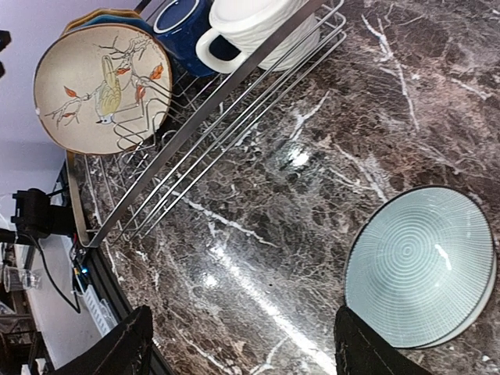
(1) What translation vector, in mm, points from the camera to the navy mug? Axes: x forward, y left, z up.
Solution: (255, 68, 183)
